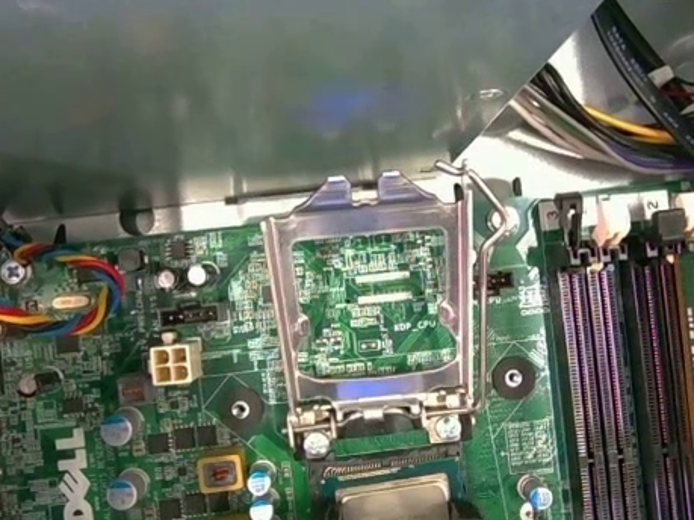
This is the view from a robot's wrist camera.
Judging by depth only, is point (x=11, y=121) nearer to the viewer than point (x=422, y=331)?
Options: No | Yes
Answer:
Yes
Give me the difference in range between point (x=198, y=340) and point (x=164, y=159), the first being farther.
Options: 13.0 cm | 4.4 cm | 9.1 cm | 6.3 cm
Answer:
4.4 cm
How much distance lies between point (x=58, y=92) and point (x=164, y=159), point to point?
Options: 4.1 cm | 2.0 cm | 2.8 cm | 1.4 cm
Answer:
4.1 cm
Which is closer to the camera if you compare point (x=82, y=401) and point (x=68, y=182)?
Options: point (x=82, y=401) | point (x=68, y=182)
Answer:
point (x=68, y=182)
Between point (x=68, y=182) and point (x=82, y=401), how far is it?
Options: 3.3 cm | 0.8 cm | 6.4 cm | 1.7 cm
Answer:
6.4 cm
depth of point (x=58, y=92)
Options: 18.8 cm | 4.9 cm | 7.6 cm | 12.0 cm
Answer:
7.6 cm
